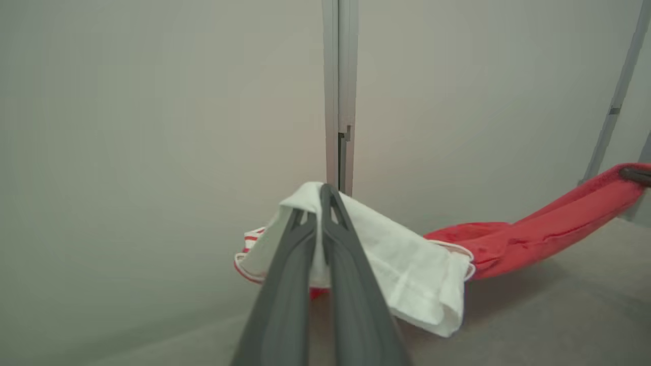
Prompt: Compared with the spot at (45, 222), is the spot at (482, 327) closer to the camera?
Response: Yes

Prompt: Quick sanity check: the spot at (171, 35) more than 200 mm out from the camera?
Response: Yes

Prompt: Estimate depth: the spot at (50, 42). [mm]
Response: 250

